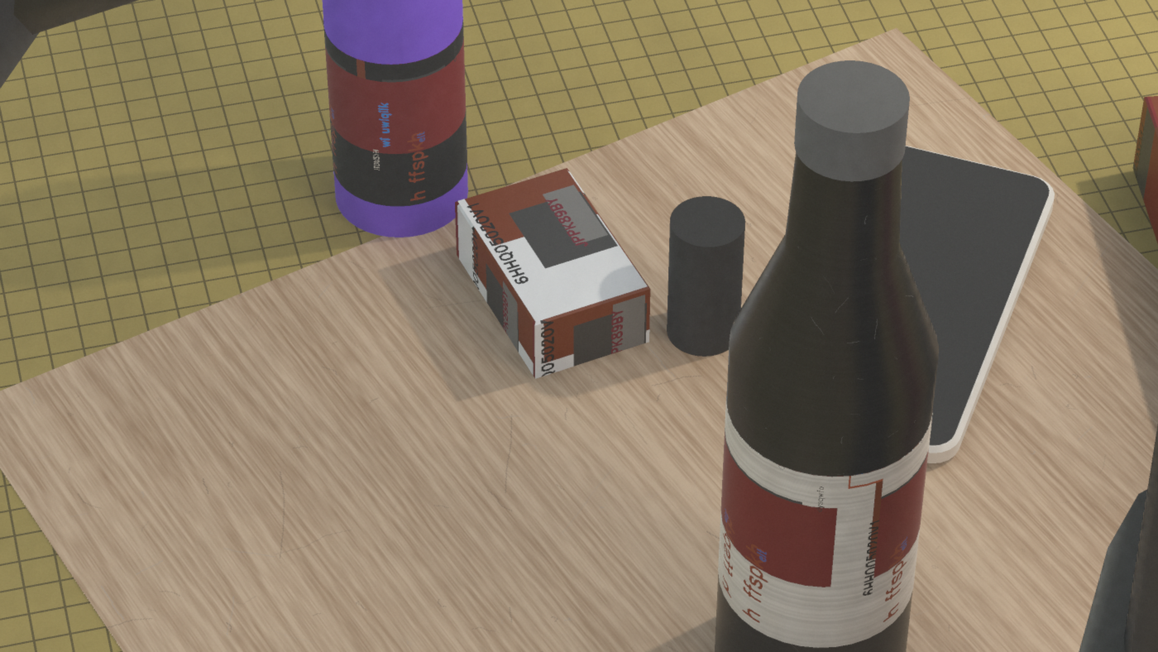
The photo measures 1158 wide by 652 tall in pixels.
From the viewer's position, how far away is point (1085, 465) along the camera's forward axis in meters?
1.093

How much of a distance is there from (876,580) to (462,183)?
275 mm

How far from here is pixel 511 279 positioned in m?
1.118

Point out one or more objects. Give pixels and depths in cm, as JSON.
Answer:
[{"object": "cylinder", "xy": [705, 274], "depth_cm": 110.2}]

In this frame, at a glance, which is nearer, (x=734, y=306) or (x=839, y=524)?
(x=839, y=524)

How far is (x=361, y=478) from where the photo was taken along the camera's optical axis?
42.83 inches

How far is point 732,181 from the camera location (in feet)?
3.919

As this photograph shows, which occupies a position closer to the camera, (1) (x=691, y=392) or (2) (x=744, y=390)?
(2) (x=744, y=390)

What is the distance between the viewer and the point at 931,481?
1088 millimetres

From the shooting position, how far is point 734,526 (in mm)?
971

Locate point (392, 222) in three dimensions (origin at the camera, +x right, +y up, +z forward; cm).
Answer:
(-6.7, 3.7, 116.8)

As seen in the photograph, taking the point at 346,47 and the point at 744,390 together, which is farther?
the point at 346,47

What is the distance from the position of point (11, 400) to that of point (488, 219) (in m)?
0.175

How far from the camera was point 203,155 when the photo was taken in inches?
47.44

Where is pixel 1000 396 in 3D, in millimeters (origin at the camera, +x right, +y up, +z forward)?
(144, -24, 1116)

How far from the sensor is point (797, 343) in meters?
0.909

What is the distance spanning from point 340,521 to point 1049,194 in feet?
0.954

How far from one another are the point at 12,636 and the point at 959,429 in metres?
0.318
